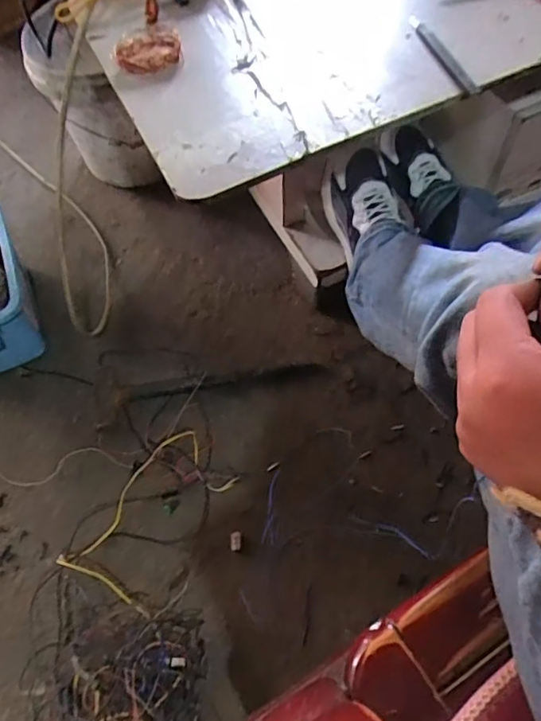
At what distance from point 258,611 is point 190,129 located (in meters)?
0.601

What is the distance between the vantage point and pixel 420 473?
79.8 centimetres

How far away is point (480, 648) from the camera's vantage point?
0.441m

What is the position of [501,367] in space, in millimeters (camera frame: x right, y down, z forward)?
(97, 3, 229)

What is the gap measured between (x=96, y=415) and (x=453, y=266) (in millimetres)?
593

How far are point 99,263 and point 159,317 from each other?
6.14 inches

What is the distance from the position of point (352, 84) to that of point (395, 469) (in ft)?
1.706

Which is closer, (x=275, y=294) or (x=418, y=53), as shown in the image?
(x=418, y=53)

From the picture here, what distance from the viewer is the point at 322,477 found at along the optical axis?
808 mm

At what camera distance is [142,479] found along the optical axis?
31.70 inches

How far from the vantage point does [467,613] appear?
1.504 feet

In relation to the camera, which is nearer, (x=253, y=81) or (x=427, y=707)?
(x=427, y=707)

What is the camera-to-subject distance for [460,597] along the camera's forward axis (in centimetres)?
46.7

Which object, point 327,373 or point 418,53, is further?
point 327,373

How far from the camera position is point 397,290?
1.839 ft

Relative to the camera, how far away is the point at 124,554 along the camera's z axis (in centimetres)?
76.6

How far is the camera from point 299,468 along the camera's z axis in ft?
2.681

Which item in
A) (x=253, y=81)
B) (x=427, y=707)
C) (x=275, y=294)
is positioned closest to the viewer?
(x=427, y=707)

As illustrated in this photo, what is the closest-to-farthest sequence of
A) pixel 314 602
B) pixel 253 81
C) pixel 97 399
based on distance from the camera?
pixel 253 81
pixel 314 602
pixel 97 399

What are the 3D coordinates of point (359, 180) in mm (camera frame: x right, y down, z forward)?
(124, -251, 758)

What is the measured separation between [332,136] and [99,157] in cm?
59.5

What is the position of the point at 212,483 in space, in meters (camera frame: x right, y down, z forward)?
(-0.086, 0.181, 0.801)

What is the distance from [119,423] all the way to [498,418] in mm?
690
